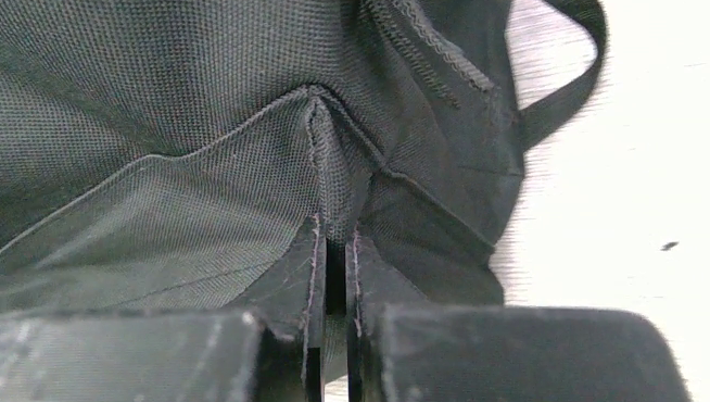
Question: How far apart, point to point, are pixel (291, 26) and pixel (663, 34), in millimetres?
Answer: 244 mm

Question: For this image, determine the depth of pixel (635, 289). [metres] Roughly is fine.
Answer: 0.23 m

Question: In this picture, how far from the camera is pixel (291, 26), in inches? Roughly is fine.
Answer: 4 in

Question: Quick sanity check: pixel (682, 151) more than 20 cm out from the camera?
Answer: yes

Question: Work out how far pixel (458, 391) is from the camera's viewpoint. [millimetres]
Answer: 32 mm

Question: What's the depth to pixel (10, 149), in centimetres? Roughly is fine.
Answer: 14 cm

